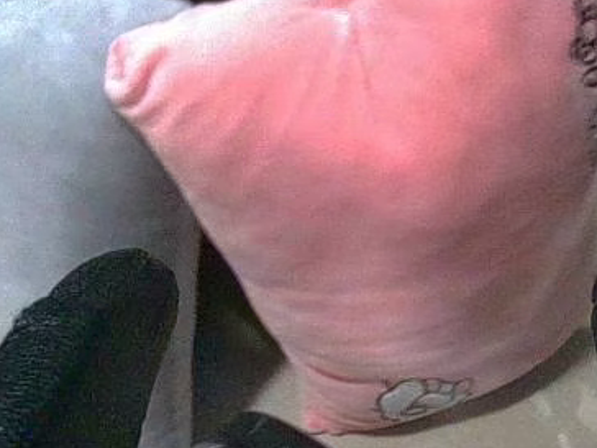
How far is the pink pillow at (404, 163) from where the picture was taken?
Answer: Estimated at 33.3 cm.
